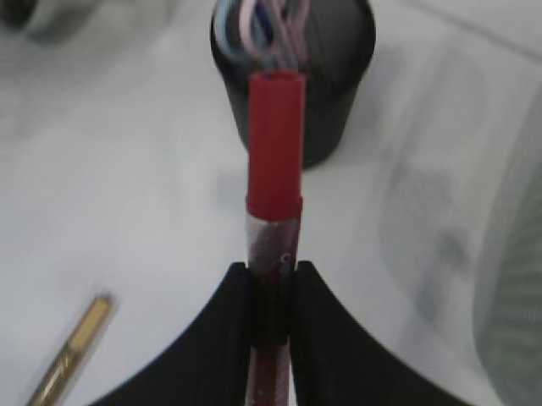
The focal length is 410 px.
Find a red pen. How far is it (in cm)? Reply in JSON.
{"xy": [277, 92], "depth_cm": 8.7}
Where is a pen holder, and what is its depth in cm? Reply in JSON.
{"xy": [347, 27], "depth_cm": 21.5}
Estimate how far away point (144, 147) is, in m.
0.309
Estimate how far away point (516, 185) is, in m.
0.290
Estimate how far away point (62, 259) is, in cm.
29.4
